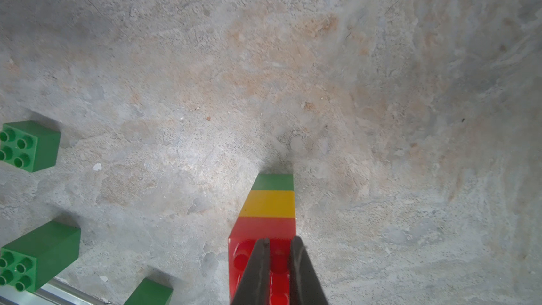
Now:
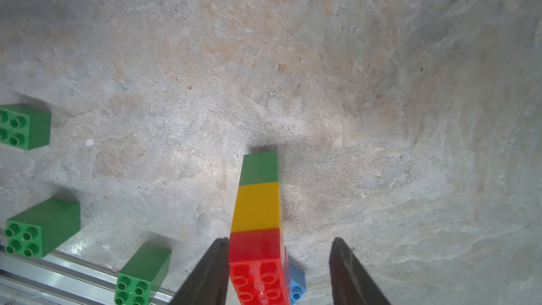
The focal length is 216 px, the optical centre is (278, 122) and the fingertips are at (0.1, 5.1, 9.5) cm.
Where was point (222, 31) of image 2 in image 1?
[247, 63]
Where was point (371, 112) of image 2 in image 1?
[404, 162]
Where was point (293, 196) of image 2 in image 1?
[310, 244]
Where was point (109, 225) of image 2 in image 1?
[109, 255]
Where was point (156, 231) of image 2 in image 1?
[158, 267]
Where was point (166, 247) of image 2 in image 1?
[167, 285]
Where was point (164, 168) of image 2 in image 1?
[172, 201]
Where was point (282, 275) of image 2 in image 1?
out of view
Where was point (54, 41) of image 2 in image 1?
[72, 60]
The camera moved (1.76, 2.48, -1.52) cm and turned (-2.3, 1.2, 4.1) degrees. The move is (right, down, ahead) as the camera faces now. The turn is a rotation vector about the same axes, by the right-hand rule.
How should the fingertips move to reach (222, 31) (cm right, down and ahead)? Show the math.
In image 1: (247, 63)
Lens distortion: small, but non-square pixels can throw off triangulation
Depth by eye ≈ 19.6 cm
Right of the camera ≈ -5.1 cm
Down from the camera ≈ -7.7 cm
Offset = (right, down, depth) - fingertips = (-5.1, -7.7, 19.6) - (0.1, 5.1, 9.5) = (-5.2, -12.8, 10.1) cm
Between the fingers? no
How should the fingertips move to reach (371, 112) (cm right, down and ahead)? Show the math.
In image 1: (404, 162)
Lens distortion: small, but non-square pixels can throw off triangulation
Depth by eye ≈ 20.5 cm
Right of the camera = (x - centre x) × depth / focal length = (371 - 278) × 20.5 / 216 = 8.8 cm
Down from the camera = (y - centre y) × depth / focal length = (112 - 122) × 20.5 / 216 = -0.9 cm
Offset = (right, down, depth) - fingertips = (8.8, -0.9, 20.5) - (0.1, 5.1, 9.5) = (8.7, -6.0, 11.0) cm
Between the fingers? no
